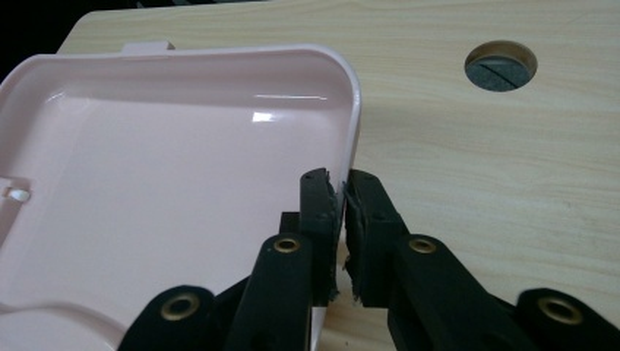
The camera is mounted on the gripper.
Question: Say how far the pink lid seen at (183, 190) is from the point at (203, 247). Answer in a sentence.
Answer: From the pink lid seen at (183, 190) to the point at (203, 247) it is 0.037 m.

